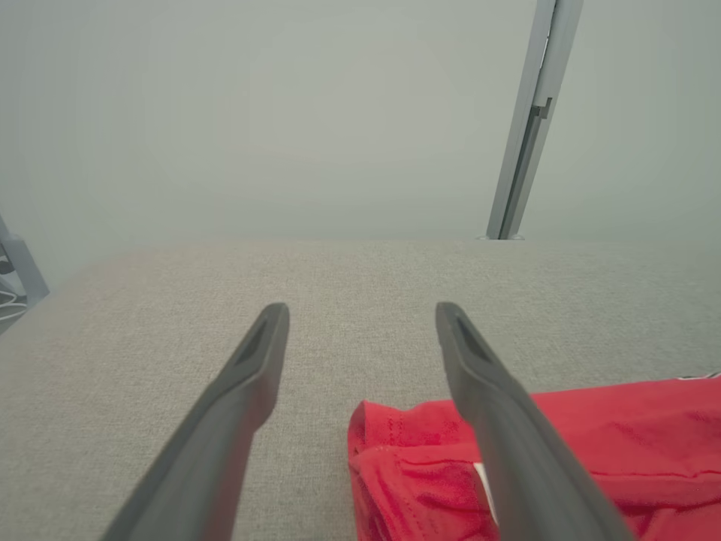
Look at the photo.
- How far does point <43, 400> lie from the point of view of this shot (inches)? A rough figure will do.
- About 9 inches from the camera.
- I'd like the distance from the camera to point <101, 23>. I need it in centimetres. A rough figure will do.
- Its depth is about 57 centimetres.
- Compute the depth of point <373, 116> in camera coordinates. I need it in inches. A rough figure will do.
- Looks like 25 inches.
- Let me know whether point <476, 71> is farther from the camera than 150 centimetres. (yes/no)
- no
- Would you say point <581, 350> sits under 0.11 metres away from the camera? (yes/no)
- no
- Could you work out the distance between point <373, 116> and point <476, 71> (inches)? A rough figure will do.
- My estimate is 7 inches.
